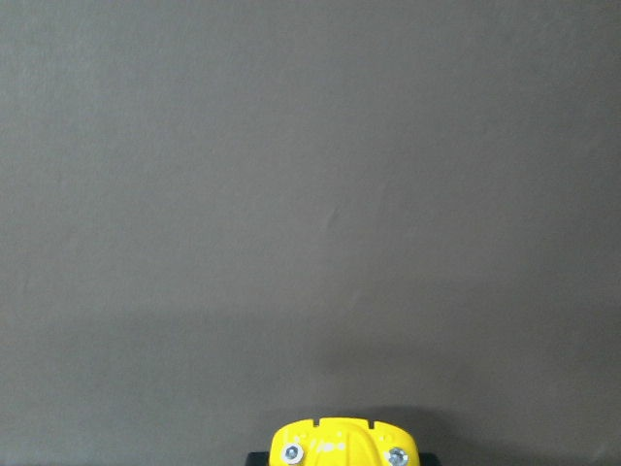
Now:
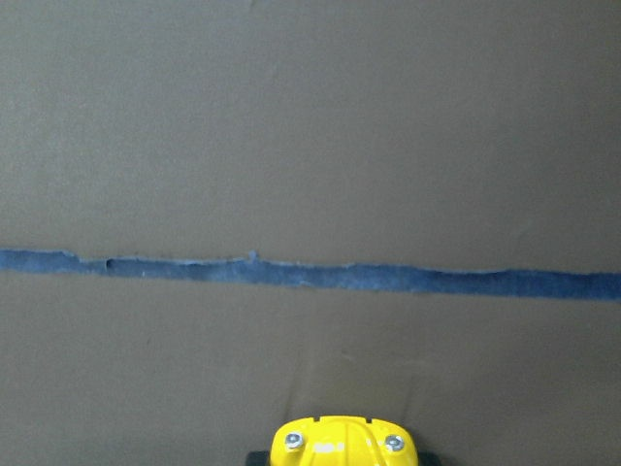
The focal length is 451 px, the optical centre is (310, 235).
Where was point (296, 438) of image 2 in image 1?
moved
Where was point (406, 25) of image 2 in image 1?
[499, 238]
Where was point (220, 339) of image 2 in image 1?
out of view
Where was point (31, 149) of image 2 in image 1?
[121, 366]
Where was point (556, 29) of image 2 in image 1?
out of view
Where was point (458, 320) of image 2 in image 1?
out of view
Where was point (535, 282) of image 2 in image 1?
out of view
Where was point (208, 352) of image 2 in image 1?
out of view
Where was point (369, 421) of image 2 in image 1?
moved
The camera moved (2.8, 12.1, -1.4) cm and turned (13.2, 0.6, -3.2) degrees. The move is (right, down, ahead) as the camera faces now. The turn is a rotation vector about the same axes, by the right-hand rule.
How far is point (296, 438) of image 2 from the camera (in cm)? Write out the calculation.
In image 1: it moved, so can't triangulate
Depth by eye ≈ 14.4 cm
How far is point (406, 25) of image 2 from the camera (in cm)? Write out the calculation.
In image 1: (499, 238)
Lens distortion: small
Without the rotation = (499, 238) rotated by (-13.2, -0.6, 3.2) degrees = (496, 355)
Disparity in y = 355 - 25 = 330 px
Pixels from centre = 355 - 235 = 120 px
Depth = (focal length × move down - pixels from centre × move ahead) / disparity = (451 × 12.1 - 120 × (-1.4)) / 330 = (5457.1 - (-168)) / 330 = 5625.1 / 330 = 17.0 cm
